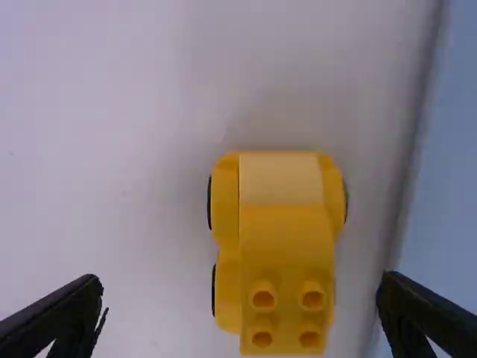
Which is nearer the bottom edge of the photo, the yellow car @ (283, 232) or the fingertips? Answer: the fingertips
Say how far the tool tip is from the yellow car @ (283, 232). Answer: 0.9 inches
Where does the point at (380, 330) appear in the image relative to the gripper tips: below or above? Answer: below
